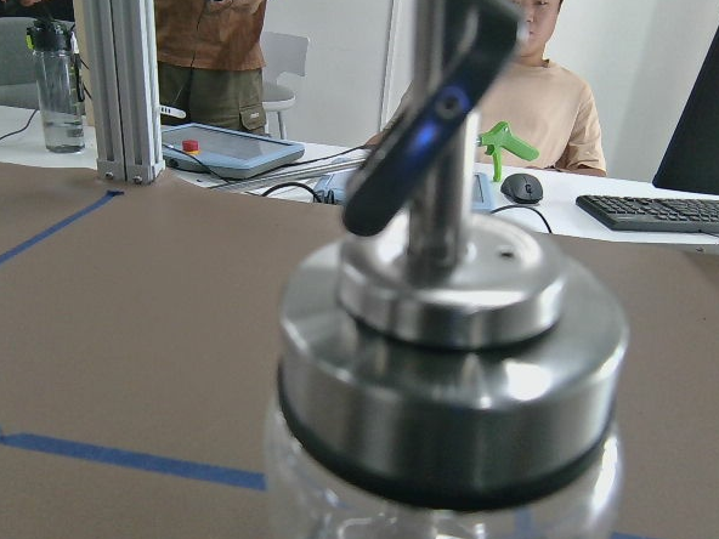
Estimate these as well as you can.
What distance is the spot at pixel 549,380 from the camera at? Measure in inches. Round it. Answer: Somewhere near 6 inches.
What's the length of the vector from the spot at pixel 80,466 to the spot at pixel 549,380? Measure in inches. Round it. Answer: Around 9 inches, point to point.
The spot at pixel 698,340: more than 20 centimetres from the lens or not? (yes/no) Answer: yes
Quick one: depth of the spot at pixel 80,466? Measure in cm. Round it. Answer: The camera is 27 centimetres from the spot at pixel 80,466.
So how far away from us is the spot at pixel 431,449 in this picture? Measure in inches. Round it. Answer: 6 inches, roughly.
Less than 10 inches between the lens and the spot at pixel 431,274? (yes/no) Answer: yes
